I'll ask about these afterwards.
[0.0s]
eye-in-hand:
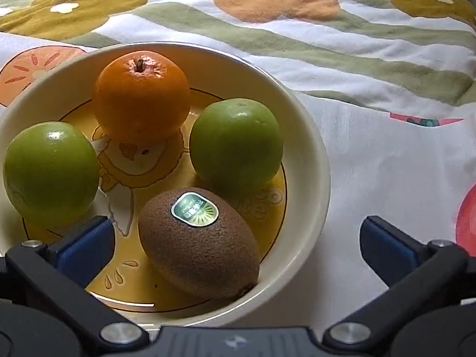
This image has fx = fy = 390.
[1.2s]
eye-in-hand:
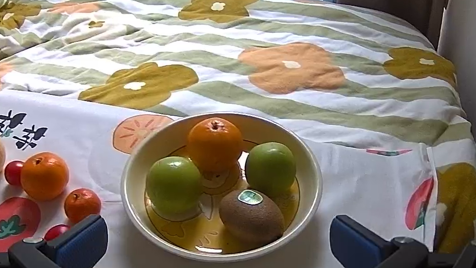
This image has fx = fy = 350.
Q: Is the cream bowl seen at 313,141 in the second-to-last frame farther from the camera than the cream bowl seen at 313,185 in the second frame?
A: no
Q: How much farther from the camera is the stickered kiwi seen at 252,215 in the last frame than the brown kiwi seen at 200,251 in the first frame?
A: 134 mm
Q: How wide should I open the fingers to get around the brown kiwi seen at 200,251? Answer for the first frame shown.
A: 47 mm
